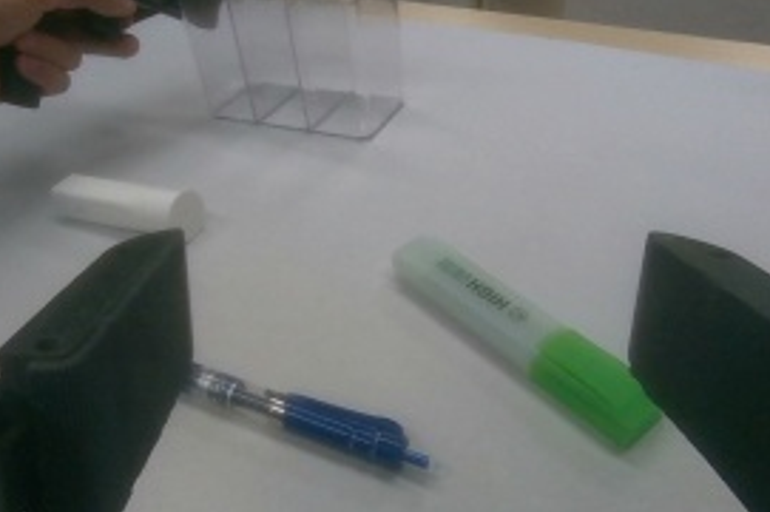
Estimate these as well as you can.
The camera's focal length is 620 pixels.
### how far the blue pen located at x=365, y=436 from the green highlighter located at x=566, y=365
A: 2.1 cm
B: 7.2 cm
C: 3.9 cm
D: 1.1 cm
B

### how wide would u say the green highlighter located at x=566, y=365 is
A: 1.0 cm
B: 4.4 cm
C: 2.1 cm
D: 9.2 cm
C

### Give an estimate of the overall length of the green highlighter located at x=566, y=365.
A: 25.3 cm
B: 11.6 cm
B

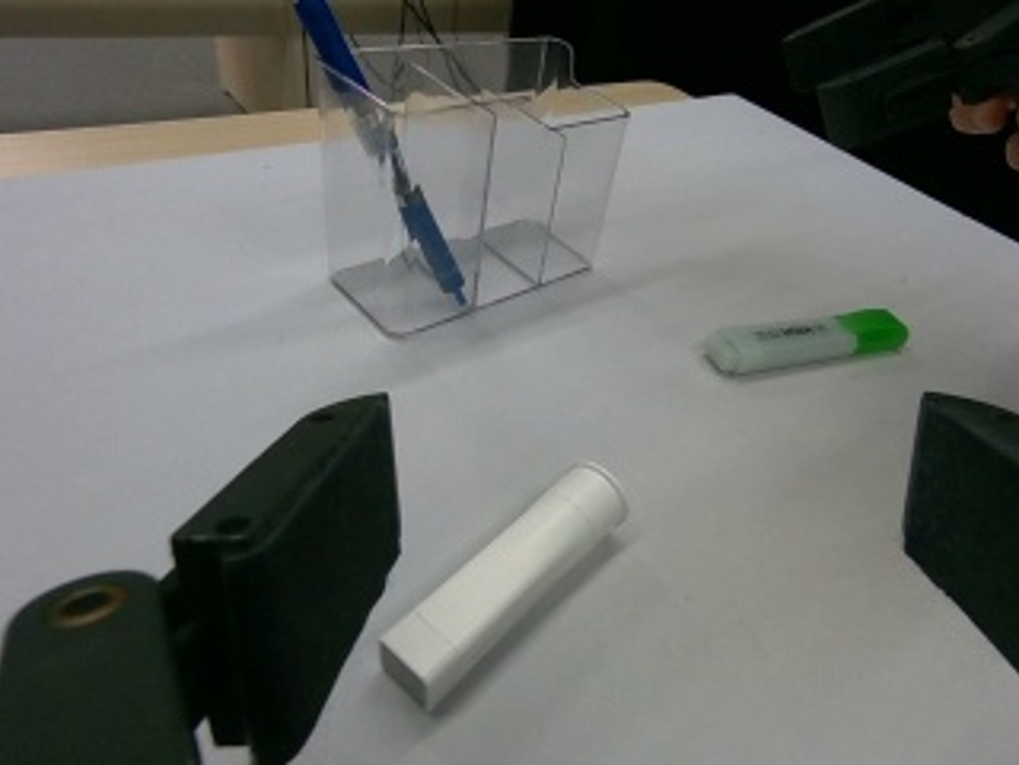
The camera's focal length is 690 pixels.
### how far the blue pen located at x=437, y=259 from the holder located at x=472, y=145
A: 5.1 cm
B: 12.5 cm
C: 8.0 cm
A

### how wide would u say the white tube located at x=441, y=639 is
2.2 cm

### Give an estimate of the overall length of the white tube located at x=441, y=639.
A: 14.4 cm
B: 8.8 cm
B

